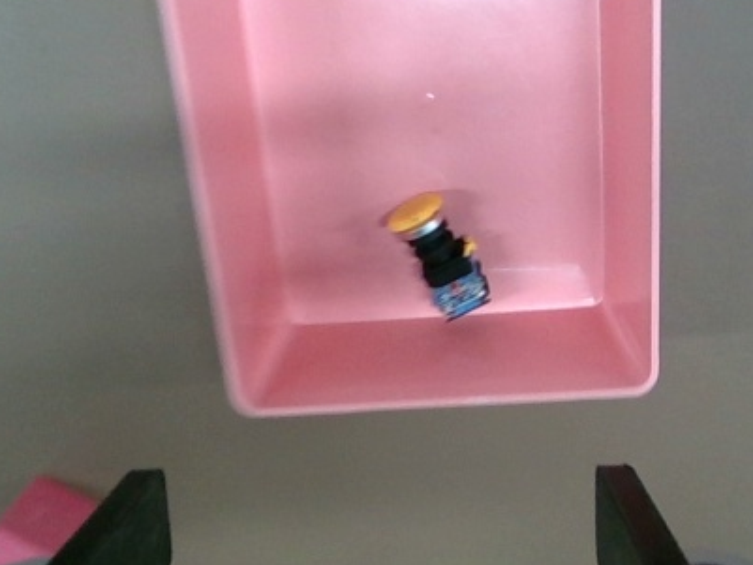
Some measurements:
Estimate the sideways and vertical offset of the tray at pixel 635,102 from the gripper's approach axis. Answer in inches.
4.8 in to the right / 3.7 in up
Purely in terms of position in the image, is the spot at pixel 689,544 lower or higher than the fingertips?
Lower
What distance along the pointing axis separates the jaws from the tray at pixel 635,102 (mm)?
About 235 mm
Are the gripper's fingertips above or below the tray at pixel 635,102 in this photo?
Below
